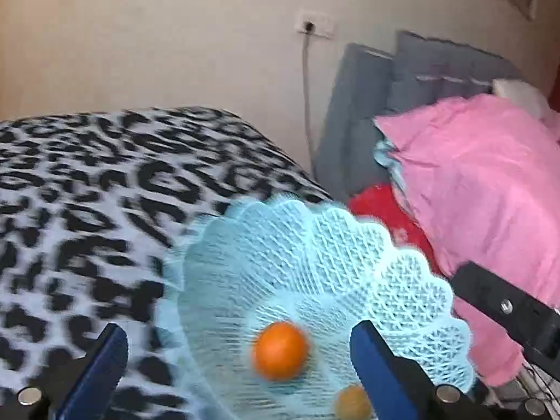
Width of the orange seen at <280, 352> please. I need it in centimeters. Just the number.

3.5

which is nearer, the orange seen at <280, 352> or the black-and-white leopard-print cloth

orange

